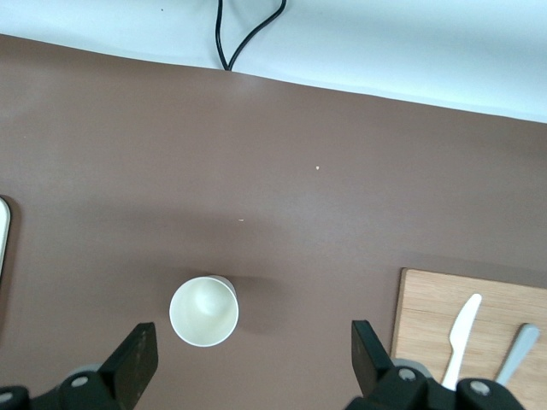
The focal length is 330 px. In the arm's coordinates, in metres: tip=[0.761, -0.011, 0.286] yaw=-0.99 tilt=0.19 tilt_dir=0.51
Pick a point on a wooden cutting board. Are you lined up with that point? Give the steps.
Wooden cutting board: pixel (432, 298)
Spot straight below the gripper: (263, 266)
Offset right in the picture ≈ 0.223 m
Offset up in the picture ≈ -0.045 m
Picture right, in the arm's axes = (cos(yaw), sin(yaw)) = (cos(-0.99), sin(-0.99)) = (0.549, -0.836)
Picture up, in the arm's axes = (-sin(yaw), cos(yaw)) = (0.836, 0.549)
Move = offset right * picture right + offset up * picture up = 0.223 * (0.549, -0.836) + (-0.045) * (0.836, 0.549) = (0.085, -0.211) m
New position = tip + move = (0.761, -0.011) + (0.085, -0.211) = (0.846, -0.222) m
Distance to move = sqrt(0.085^2 + (-0.211)^2) = 0.227 m
Lined up (within 0.02 m)? 0.227 >= 0.02, so no
